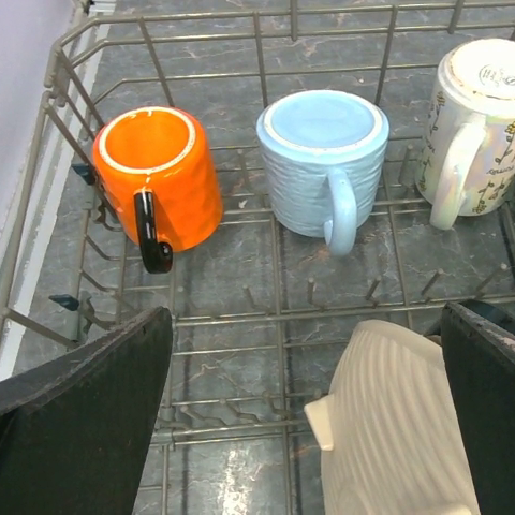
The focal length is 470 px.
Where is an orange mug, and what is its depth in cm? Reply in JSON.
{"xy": [150, 150], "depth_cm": 34.8}
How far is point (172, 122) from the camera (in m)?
0.349
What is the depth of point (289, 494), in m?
0.357
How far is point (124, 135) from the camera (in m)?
0.344
